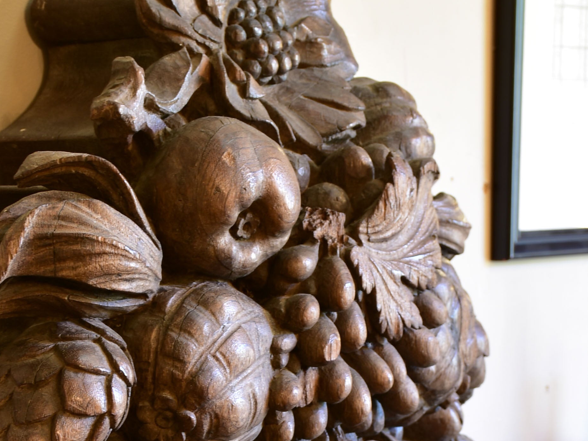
Euclidean the carved fruit inside basket seen at (199,375)–the carved apple seen at (220,197): 0.13 m
the carved apple seen at (220,197) aperture needed: 0.11 m
